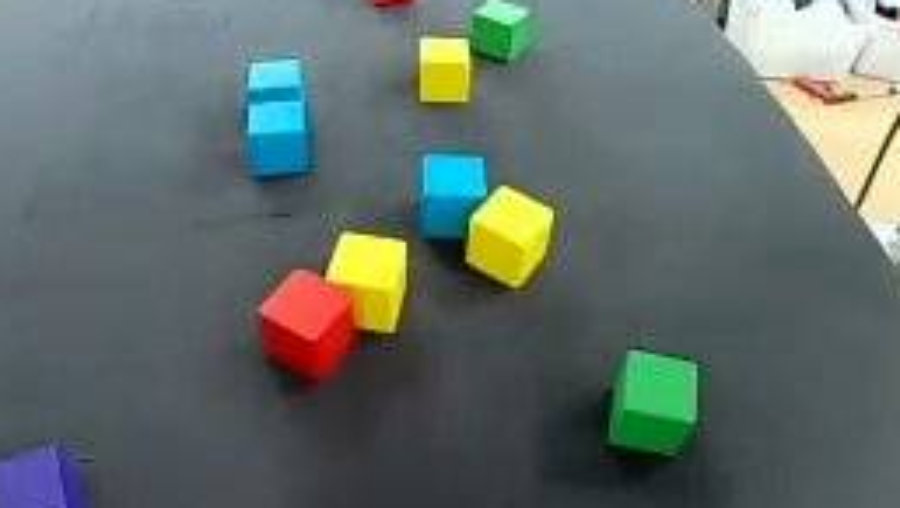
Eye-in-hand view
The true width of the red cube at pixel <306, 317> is forty millimetres.
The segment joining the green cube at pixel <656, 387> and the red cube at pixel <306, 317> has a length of one hundred forty-six millimetres.
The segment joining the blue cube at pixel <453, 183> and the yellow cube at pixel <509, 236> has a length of forty-three millimetres.
